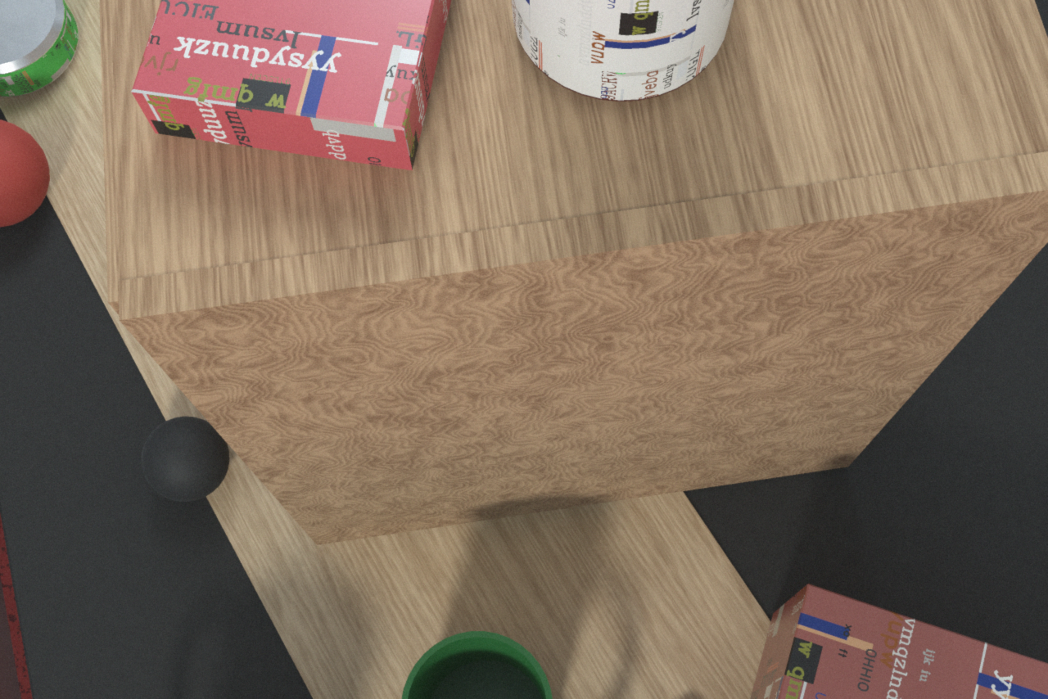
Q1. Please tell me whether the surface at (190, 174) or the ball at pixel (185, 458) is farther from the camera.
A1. The ball at pixel (185, 458), by depth.

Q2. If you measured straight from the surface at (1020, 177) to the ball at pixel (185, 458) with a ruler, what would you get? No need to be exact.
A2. About 471 millimetres, straight-line.

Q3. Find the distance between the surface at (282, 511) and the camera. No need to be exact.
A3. It's 725 millimetres away.

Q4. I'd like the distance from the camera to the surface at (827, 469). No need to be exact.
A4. That's 727 millimetres.

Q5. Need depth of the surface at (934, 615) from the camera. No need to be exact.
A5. Roughly 699 millimetres from the viewpoint.

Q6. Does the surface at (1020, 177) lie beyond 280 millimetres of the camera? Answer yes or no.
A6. yes

